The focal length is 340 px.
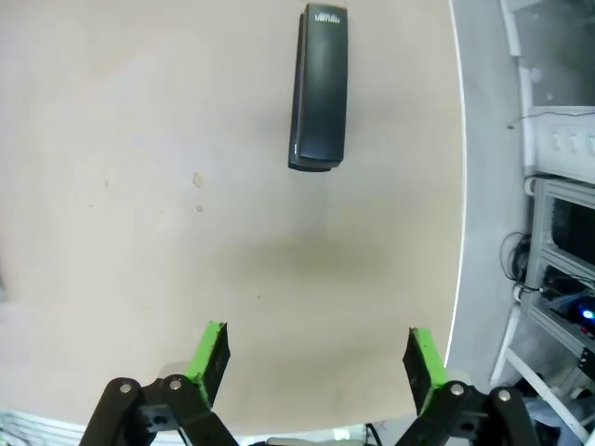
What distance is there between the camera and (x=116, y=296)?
283mm

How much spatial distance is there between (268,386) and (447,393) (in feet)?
0.827

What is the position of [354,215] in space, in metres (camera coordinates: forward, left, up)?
(0.262, -0.049, 0.014)

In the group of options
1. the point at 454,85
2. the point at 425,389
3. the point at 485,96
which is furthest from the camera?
the point at 485,96

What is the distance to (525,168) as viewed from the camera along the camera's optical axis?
95.9 centimetres

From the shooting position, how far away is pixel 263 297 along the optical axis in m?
0.281

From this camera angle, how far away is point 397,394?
1.015 ft

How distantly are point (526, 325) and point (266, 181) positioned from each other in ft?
4.321

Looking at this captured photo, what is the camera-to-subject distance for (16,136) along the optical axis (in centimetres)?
24.4

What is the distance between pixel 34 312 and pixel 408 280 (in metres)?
0.389

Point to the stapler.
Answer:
(318,88)

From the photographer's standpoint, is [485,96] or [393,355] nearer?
[393,355]

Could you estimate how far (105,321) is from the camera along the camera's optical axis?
0.291 meters

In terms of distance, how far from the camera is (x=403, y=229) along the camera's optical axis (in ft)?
0.867

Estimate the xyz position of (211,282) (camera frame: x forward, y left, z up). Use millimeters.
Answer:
(278, 68, -42)

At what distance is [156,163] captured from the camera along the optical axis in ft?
0.826

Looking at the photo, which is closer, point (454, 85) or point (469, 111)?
point (454, 85)

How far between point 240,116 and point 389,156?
0.117 meters
